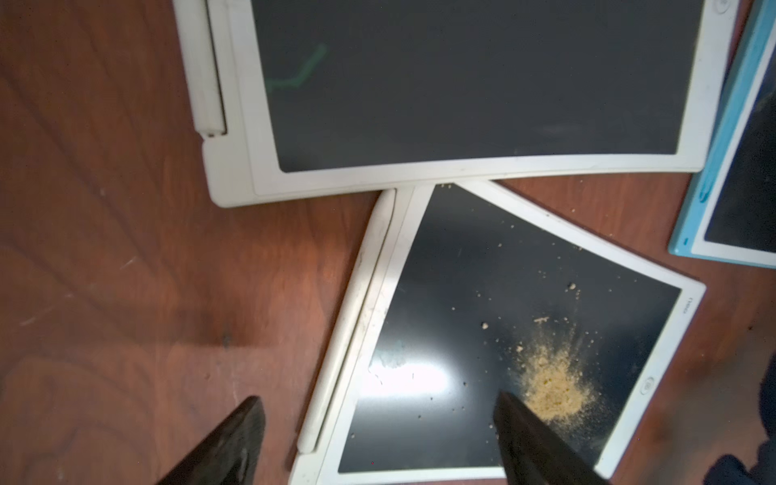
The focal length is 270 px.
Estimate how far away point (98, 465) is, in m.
0.108
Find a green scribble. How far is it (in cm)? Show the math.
Location: (295, 81)
Opposite edges: (267, 92), (326, 54)
Size in pixels = √((326 − 267)² + (92 − 54)²) = 70 px
Physical size ≈ 2.4 cm
Depth = focal length × physical size / size in pixels = 270 × 2.4 / 70 = 9.3 cm
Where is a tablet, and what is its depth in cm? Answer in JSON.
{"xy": [351, 96], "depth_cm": 10.0}
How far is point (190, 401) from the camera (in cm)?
11.2
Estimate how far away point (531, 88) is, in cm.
12.0
